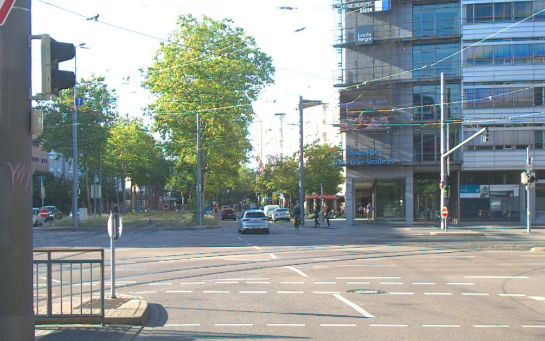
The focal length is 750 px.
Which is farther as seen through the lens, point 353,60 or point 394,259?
point 353,60

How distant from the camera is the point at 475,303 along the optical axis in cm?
1248

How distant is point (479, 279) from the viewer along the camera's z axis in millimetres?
16366

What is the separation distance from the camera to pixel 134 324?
32.6 feet

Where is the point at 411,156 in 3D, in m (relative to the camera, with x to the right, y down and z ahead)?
(11.67, -1.12, 62.94)

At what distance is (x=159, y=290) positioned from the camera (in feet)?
47.6

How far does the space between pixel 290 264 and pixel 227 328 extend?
11.7 metres

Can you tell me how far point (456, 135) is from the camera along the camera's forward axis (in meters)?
62.3

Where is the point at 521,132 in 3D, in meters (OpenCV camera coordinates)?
(19.88, -2.92, 59.99)

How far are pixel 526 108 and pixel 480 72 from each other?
4513mm

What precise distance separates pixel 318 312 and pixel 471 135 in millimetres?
52030

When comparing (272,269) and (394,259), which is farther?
(394,259)

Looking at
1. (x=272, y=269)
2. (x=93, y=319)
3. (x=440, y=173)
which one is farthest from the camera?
(x=440, y=173)

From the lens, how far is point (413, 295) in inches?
534

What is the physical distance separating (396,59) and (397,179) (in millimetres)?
10721

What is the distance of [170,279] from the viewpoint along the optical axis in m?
16.8

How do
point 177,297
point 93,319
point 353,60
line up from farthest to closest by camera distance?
point 353,60 → point 177,297 → point 93,319

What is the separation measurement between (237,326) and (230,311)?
1.63 metres

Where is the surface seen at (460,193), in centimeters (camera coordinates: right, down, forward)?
(1577, 186, 6280)

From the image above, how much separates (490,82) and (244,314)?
53510mm

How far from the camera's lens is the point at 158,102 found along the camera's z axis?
249 feet

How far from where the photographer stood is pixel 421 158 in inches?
2479

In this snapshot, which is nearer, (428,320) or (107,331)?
(107,331)
